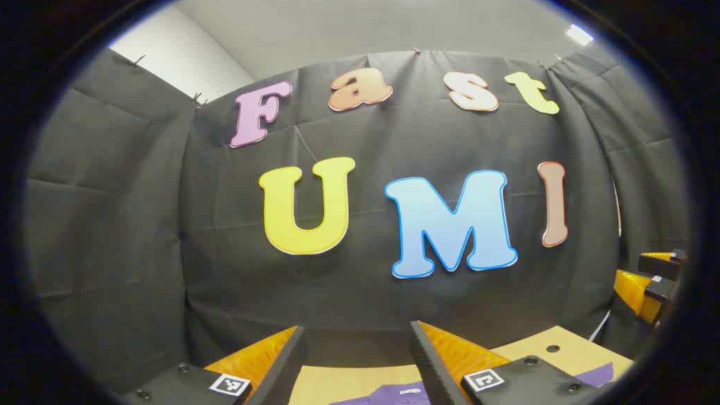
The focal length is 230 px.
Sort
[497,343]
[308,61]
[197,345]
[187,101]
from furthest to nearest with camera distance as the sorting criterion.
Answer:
[308,61] → [187,101] → [197,345] → [497,343]

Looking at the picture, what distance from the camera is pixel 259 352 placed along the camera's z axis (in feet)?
0.310

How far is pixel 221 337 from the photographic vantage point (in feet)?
2.102

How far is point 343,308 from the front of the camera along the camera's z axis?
61.2 cm

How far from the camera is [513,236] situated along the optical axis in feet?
1.898

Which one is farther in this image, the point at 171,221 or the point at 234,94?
the point at 234,94

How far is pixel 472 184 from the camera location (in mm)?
634

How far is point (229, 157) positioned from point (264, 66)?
2.937m

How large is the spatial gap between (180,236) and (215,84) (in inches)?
95.84

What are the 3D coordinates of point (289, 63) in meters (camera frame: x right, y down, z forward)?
(-1.022, -2.420, 2.632)

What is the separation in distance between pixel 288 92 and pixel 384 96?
0.487 m

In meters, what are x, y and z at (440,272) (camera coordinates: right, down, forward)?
(0.236, 0.225, 0.590)

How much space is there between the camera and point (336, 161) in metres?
0.772

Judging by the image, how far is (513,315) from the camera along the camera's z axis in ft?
1.692

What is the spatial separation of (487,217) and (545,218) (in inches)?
9.65

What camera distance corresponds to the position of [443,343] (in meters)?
0.105

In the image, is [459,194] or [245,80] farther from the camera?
[245,80]

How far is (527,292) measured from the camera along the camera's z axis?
53.2 cm

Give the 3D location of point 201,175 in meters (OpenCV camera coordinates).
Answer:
(-0.760, -0.173, 0.883)

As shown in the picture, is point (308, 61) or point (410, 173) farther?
point (308, 61)

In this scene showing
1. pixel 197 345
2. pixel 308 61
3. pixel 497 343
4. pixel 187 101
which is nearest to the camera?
pixel 497 343

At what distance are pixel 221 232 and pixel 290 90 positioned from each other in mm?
828

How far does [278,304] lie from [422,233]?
21.30 inches
